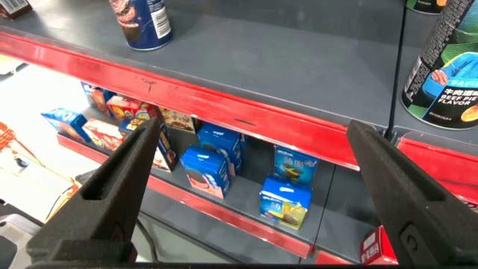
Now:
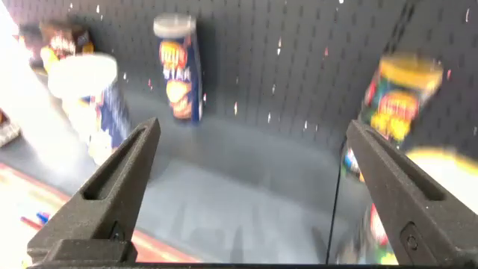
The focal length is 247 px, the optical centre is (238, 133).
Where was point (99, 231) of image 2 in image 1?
on the gripper
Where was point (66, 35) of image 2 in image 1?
out of view
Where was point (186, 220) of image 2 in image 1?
[214, 59]
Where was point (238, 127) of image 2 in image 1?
out of view
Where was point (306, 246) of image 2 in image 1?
[366, 71]
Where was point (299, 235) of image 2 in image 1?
[355, 62]
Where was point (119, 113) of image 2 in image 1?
out of view
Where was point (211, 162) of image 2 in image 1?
[240, 11]
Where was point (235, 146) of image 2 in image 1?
out of view
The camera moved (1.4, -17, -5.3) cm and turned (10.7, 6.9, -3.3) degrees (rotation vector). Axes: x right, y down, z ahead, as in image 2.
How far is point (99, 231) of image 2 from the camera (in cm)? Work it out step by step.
Match in image 1: it moves with the camera, so can't triangulate
Depth by eye ≈ 6.9 cm
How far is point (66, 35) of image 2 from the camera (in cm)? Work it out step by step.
Match in image 1: out of view, so can't triangulate
Depth by eye ≈ 51.0 cm
